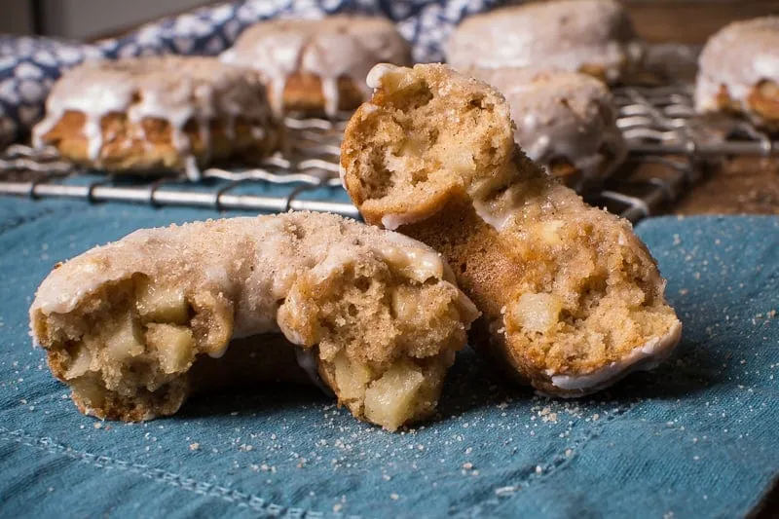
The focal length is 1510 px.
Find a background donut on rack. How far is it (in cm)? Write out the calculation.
Pixel: (158, 115)
Edges: (35, 127), (271, 115)
Size in the image = sqrt((271 - 35)**2 + (127 - 115)**2) = 236 px
Physical size ~ 7.9 cm
Depth = focal length * physical size / size in the image = 1510 * 7.9 / 236 = 50.5 cm
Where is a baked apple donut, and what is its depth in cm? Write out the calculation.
Pixel: (248, 298)
Edges: (30, 314), (474, 310)
Size in the image = sqrt((474 - 30)**2 + (314 - 310)**2) = 444 px
Physical size ~ 8.8 cm
Depth = focal length * physical size / size in the image = 1510 * 8.8 / 444 = 29.9 cm
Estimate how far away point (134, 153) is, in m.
0.50
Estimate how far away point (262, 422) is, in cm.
30.2
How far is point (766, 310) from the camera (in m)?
0.35
